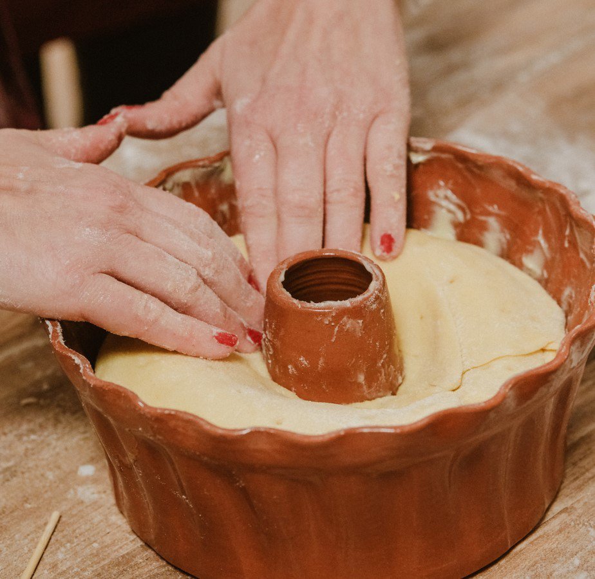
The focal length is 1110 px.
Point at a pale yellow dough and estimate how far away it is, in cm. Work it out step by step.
Pixel: (433, 329)
Edges: (102, 377), (559, 310)
Apparent span = √((559 - 102)² + (377 - 310)²) = 462 px
Actual span ≈ 20.5 cm
Depth = focal length · actual span / apparent span = 1110 · 20.5 / 462 = 49.3 cm
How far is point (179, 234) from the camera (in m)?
0.49
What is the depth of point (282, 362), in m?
0.48
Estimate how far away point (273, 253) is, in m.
0.55
